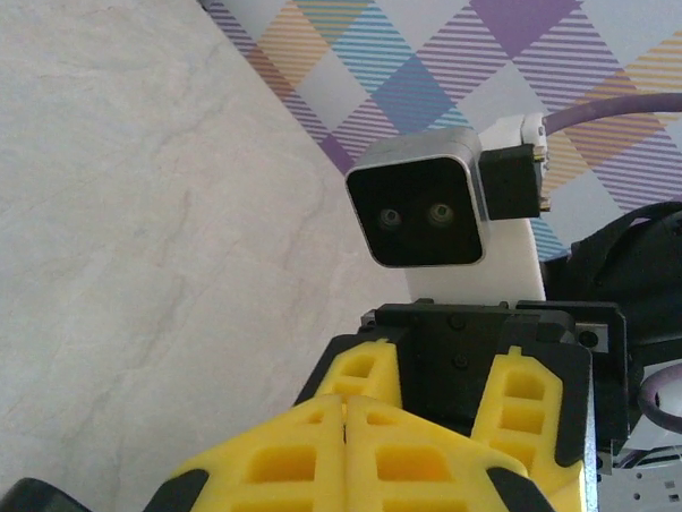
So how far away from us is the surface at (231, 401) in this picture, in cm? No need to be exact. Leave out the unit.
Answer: 37
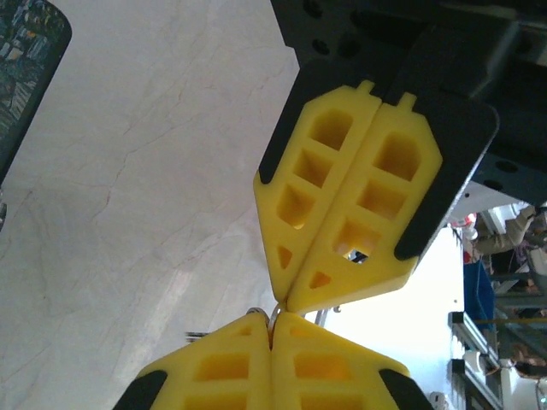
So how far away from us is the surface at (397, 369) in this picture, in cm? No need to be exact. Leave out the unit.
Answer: 6
